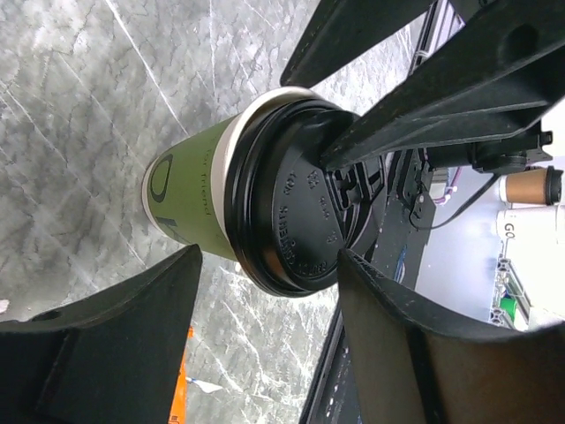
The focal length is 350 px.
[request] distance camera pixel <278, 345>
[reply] The distance from the camera to pixel <278, 345> comes out to 29.4 cm.
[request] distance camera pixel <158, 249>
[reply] The distance from the camera to pixel <158, 249> comes out to 21.9 cm.
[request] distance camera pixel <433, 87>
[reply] The distance from the camera to pixel <433, 87> comes out to 9.8 cm.
